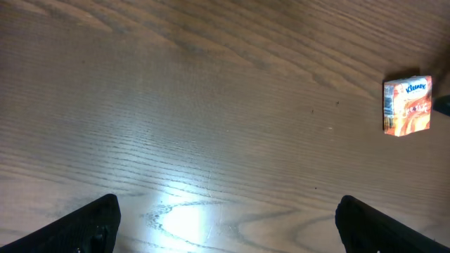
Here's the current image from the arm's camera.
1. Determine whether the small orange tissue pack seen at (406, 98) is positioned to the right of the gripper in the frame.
yep
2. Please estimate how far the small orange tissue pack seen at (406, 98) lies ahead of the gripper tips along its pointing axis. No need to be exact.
approximately 0.22 m
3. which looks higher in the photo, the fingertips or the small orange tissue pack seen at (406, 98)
the small orange tissue pack seen at (406, 98)
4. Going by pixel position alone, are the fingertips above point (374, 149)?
nope
